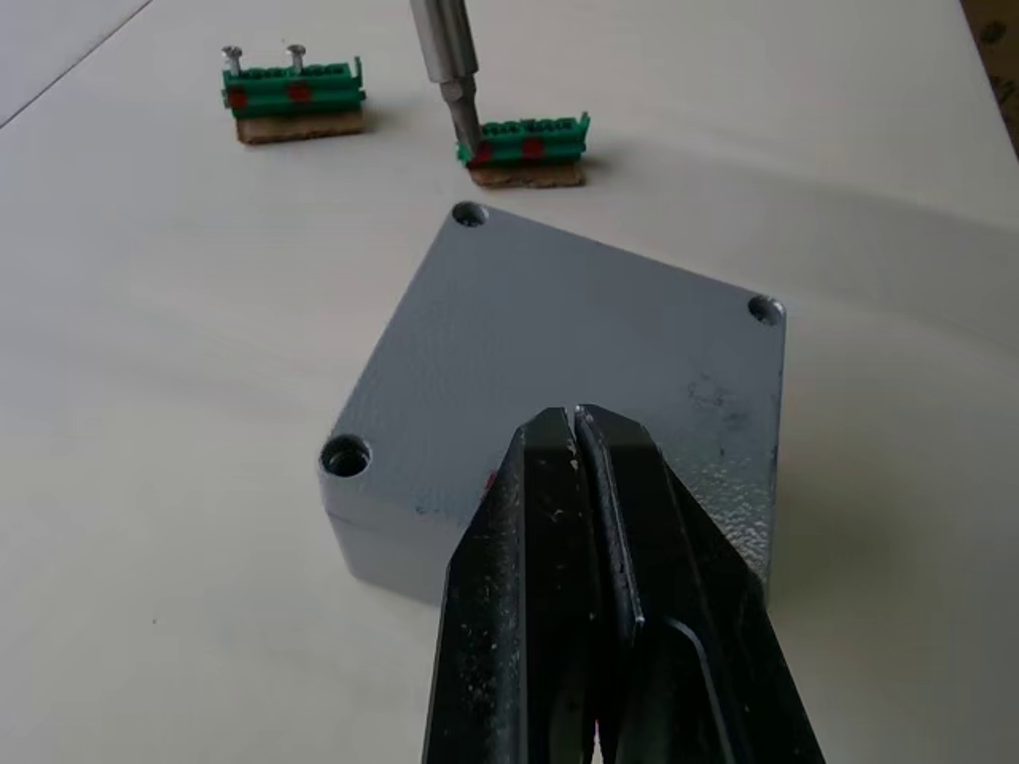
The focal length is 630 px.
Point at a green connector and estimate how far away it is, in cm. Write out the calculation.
Location: (535, 142)
Endpoints: (521, 122), (526, 163)
Apparent span = √((526 - 521)² + (163 - 122)²) = 41 px
Physical span ≈ 1.3 cm
Depth = focal length · physical span / apparent span = 630 · 1.3 / 41 = 20.0 cm
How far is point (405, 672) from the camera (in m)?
0.120
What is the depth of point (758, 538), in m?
0.097
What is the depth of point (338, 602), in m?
0.126
